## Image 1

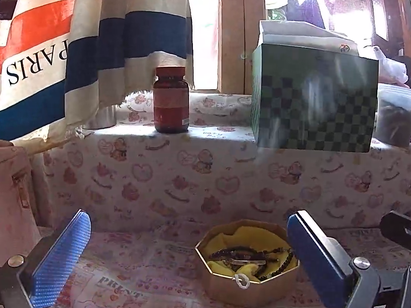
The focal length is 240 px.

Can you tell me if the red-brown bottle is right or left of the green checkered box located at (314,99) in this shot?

left

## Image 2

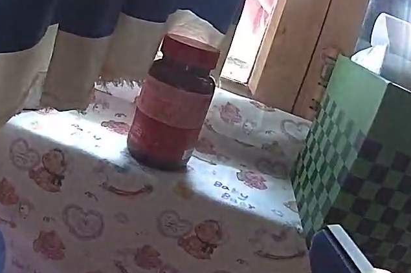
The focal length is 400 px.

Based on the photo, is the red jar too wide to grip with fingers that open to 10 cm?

No

